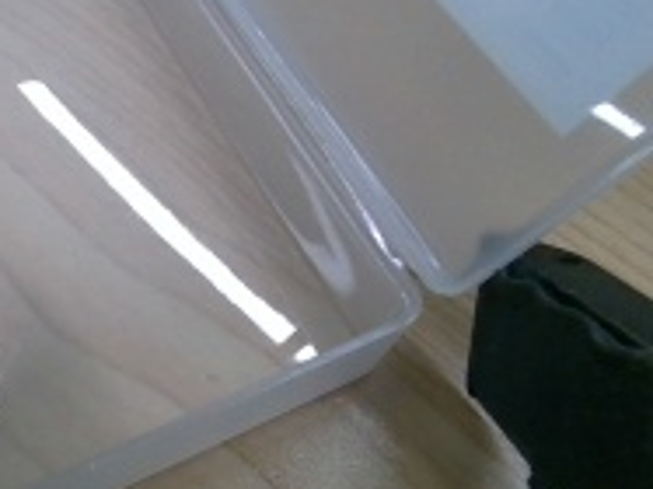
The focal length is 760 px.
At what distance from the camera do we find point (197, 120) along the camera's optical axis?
0.426 ft

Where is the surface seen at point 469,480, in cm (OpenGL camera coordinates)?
(1.8, -3.2, -10.9)

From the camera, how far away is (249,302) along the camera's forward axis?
0.115m

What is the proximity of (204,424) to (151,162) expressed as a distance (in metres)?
0.046

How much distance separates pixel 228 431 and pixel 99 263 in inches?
1.27

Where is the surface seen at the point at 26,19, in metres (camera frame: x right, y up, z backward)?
(-0.056, 0.043, -0.134)

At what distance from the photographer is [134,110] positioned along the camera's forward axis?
128 millimetres

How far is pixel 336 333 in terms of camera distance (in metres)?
0.116

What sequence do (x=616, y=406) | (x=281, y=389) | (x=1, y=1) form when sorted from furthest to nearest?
(x=1, y=1), (x=281, y=389), (x=616, y=406)

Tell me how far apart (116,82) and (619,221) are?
87mm

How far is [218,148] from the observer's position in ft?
0.418

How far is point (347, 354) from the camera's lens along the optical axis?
0.357ft

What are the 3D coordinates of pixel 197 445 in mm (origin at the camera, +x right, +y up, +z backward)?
(-18, -27, -102)

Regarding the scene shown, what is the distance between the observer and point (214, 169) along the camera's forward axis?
0.125 m

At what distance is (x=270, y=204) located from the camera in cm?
12.4

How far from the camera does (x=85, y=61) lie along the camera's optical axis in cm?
13.2

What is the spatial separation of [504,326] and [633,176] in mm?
65

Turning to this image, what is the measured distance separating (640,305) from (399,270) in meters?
0.042

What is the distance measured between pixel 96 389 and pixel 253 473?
24 millimetres

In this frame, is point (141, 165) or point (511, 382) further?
point (141, 165)

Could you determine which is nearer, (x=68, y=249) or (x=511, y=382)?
(x=511, y=382)

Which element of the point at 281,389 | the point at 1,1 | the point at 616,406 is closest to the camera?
the point at 616,406

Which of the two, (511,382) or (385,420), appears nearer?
(511,382)
